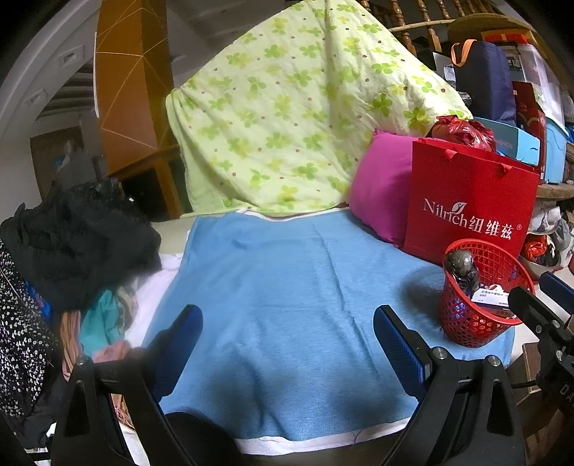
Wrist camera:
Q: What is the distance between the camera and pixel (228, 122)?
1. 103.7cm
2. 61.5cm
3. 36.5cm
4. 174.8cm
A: 1.
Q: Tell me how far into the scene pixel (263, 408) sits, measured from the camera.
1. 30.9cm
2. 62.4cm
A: 1.
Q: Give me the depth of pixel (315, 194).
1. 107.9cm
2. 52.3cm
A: 1.
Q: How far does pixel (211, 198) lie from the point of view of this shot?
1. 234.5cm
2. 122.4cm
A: 2.
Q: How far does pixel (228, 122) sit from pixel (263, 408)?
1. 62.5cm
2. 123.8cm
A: 2.
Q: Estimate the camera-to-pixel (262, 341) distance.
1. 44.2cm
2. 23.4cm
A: 1.
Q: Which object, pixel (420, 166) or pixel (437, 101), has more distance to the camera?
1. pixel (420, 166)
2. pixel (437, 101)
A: 2.
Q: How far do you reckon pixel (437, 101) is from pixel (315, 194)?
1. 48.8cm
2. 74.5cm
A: 2.
